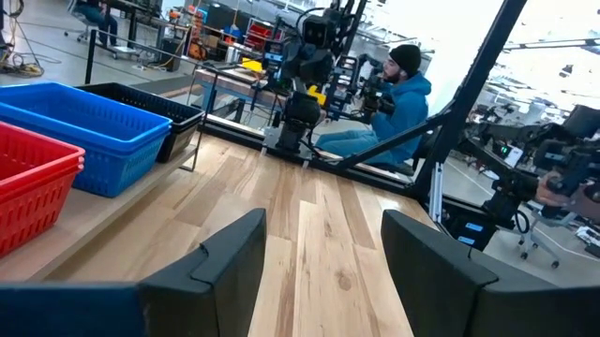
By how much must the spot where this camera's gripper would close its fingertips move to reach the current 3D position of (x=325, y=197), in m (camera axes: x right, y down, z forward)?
(0.038, 0.033, 0.512)

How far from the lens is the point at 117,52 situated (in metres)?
4.141

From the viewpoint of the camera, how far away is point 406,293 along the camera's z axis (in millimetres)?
88

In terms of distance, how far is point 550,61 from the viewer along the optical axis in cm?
330.3

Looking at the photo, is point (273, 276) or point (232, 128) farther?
point (232, 128)

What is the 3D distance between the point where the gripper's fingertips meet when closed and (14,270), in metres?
0.240

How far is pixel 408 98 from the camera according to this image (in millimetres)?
1625

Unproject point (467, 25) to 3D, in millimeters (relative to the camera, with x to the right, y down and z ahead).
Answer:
(1833, -1625, 3341)

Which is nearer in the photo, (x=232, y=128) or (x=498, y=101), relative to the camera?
(x=232, y=128)

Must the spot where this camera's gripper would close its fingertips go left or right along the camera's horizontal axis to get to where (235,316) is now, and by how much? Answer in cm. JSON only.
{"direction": "left", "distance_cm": 2.6}

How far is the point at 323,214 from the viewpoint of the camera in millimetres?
546

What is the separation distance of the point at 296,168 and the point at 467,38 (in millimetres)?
3572

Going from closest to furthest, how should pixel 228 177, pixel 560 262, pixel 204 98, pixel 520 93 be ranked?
pixel 228 177, pixel 204 98, pixel 560 262, pixel 520 93

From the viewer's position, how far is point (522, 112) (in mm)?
3499

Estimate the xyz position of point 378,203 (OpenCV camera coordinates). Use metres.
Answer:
(0.171, 0.072, 0.685)

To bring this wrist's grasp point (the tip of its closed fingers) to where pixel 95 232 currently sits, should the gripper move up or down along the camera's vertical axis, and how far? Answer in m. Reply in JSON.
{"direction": "down", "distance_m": 0.037}

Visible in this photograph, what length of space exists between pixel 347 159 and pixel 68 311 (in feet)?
2.494

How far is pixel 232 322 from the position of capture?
6.9 cm

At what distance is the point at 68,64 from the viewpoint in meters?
3.512

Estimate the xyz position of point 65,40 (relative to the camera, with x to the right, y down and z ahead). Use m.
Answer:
(-3.091, -1.710, 3.912)

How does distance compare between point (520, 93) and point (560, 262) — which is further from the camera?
point (520, 93)

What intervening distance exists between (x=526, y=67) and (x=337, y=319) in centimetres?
422.7

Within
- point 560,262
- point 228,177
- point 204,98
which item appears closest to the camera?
point 228,177

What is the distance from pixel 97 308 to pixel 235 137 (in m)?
0.744

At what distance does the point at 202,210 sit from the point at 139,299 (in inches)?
16.53

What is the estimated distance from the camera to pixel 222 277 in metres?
0.062

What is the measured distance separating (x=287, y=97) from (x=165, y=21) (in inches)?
131.58
